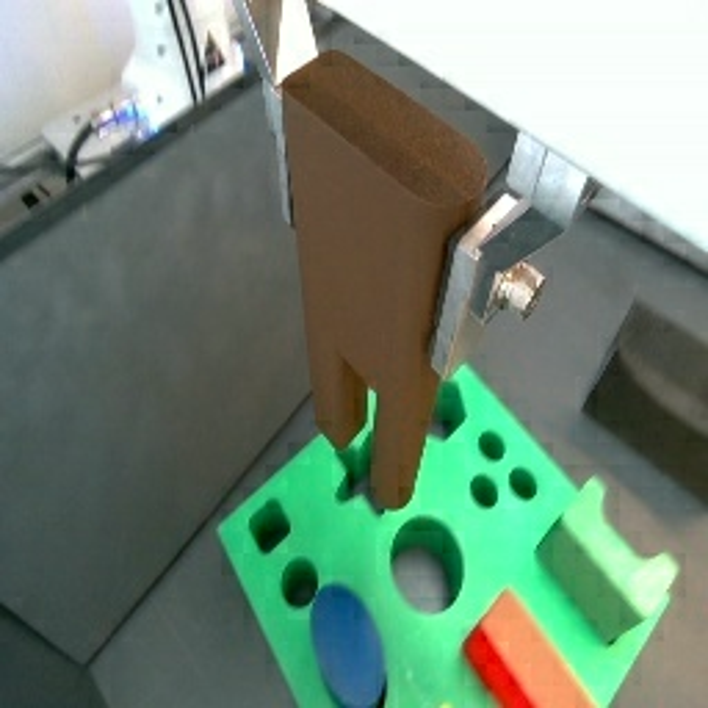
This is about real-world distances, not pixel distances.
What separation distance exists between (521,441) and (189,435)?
0.274 m

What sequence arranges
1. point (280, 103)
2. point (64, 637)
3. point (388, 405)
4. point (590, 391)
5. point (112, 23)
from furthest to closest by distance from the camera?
point (112, 23), point (590, 391), point (64, 637), point (388, 405), point (280, 103)

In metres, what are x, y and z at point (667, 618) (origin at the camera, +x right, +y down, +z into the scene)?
(0.251, 0.153, 0.335)

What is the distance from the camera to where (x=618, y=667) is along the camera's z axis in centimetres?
27.5

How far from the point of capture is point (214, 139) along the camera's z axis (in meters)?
0.374

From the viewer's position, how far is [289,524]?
0.348m

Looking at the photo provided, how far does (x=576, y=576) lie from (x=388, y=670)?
0.130 m

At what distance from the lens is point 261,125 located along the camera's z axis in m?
0.398

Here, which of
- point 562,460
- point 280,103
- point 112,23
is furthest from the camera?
point 112,23

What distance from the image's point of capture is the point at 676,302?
48.5cm

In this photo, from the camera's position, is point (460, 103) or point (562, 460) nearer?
point (562, 460)

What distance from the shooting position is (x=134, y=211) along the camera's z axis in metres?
0.339

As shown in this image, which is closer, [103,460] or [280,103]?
[280,103]

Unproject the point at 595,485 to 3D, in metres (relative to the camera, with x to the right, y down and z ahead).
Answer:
(0.163, 0.063, 0.280)

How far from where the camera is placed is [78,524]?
0.318 metres

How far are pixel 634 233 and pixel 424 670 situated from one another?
0.485 meters

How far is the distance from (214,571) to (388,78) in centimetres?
41.5

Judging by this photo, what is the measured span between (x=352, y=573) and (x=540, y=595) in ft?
0.427

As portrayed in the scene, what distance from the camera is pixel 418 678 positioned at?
0.900 feet

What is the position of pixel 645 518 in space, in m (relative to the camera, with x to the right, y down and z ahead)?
(0.259, 0.105, 0.371)

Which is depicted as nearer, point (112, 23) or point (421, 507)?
point (421, 507)

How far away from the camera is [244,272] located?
15.34 inches

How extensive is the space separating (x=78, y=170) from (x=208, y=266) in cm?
32.4
